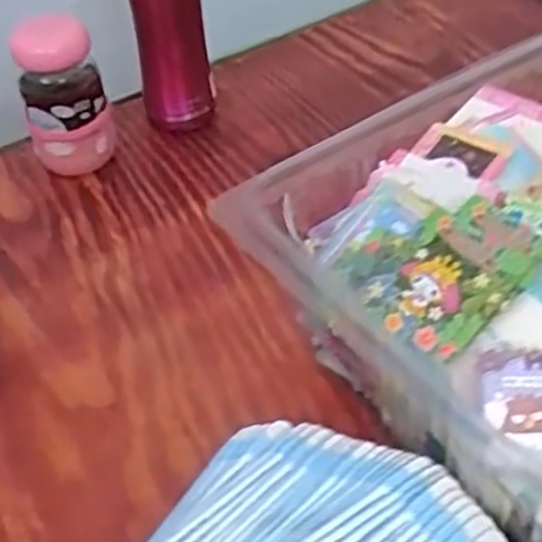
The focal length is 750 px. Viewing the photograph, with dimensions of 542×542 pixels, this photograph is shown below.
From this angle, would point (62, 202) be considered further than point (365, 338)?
Yes

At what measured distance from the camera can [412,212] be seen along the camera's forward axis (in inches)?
18.49

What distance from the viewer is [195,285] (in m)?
0.586

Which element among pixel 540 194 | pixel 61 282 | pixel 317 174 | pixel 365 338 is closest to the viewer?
pixel 365 338

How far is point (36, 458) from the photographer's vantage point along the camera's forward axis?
477mm

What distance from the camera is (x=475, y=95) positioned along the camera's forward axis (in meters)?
0.528

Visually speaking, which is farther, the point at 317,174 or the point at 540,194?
the point at 317,174

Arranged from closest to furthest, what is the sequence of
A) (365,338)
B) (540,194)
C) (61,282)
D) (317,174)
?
(365,338), (540,194), (317,174), (61,282)

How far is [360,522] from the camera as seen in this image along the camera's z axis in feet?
1.282

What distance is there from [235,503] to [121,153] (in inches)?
15.09

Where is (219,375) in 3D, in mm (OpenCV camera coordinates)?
(-36, 72, 520)

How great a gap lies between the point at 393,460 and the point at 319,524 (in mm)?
57

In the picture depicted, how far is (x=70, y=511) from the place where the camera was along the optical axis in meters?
0.454

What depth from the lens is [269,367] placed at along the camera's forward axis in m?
0.521

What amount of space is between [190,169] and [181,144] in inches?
1.17

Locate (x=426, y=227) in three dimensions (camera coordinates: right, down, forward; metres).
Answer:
(0.092, -0.026, 0.445)

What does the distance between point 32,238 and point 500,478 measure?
17.31 inches

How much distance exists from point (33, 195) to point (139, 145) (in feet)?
0.382

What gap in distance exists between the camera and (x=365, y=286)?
0.450 m

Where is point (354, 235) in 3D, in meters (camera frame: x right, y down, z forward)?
(0.053, -0.023, 0.476)

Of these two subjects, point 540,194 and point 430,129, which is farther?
point 430,129

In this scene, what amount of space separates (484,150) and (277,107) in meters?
0.374

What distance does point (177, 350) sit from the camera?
1.751 feet
